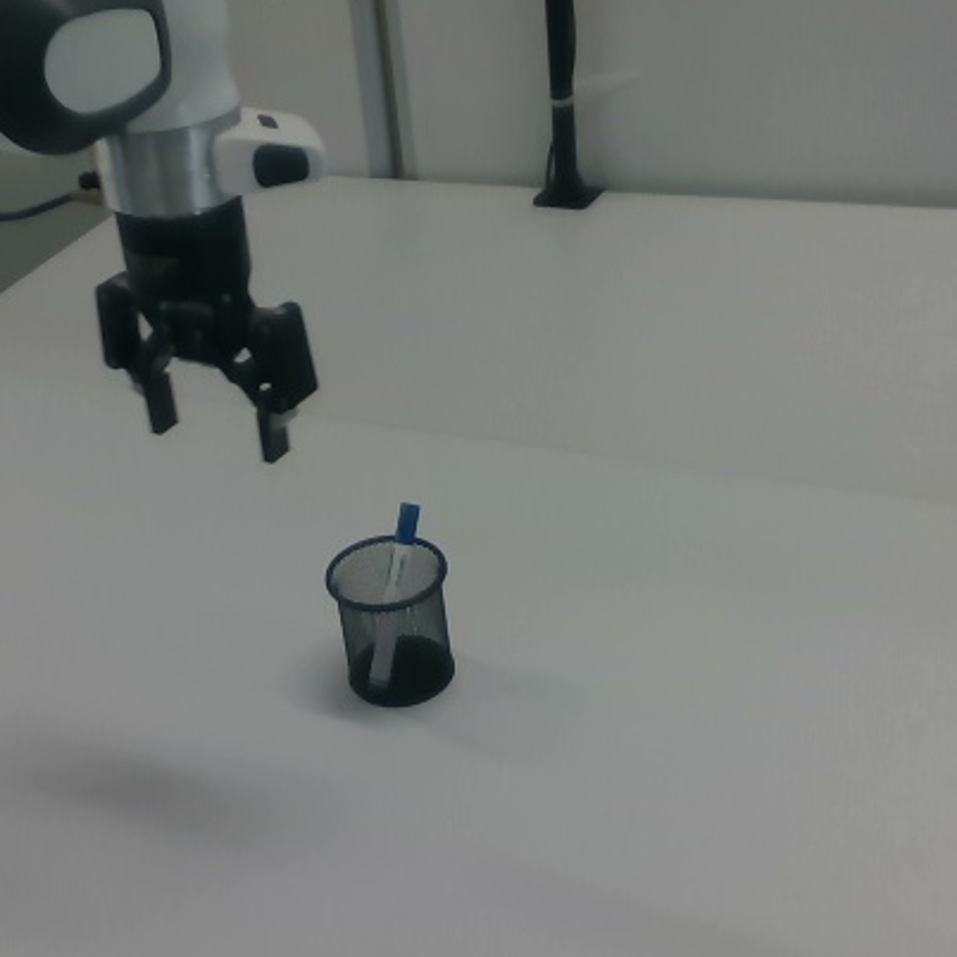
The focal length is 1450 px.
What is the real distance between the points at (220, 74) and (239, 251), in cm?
10.2
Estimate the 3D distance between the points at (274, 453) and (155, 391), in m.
0.096
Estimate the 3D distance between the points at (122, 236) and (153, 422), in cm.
14.5
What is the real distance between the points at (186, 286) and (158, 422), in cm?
13.5
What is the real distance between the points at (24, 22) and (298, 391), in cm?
27.2
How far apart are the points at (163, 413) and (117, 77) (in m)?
0.274
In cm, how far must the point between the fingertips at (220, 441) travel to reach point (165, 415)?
4.4
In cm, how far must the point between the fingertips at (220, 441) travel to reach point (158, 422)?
4.5
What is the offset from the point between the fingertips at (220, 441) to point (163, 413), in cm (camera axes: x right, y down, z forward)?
-3.9, -1.9, 1.4
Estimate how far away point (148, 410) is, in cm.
93.5
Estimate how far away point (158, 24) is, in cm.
72.6
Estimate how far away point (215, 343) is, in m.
0.861
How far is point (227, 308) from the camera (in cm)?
85.0
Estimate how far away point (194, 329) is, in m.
0.861
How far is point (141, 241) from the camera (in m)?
0.823
